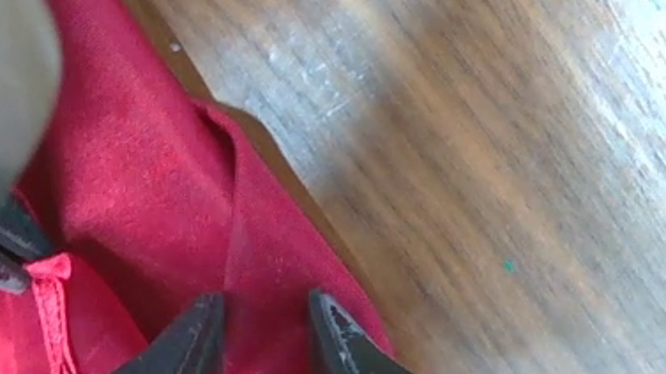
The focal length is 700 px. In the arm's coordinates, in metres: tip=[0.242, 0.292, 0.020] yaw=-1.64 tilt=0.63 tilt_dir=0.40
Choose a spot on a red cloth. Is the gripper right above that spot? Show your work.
Red cloth: pixel (154, 193)
Where the gripper would land: (267, 293)
Gap right in the picture ≈ -0.027 m
Gap up in the picture ≈ 0.020 m
Picture right, in the arm's axes = (cos(yaw), sin(yaw)) = (cos(-1.64), sin(-1.64)) = (-0.069, -0.998)
Picture up, in the arm's axes = (-sin(yaw), cos(yaw)) = (0.998, -0.069)
Move = gap right * picture right + gap up * picture up = -0.027 * (-0.069, -0.998) + 0.020 * (0.998, -0.069) = (0.022, 0.026) m
Goal = tip + move = (0.242, 0.292) + (0.022, 0.026) = (0.264, 0.318) m
Length of the move = sqrt(0.022^2 + 0.026^2) = 0.034 m
Lined up (within 0.02 m)? 0.034 >= 0.02, so no
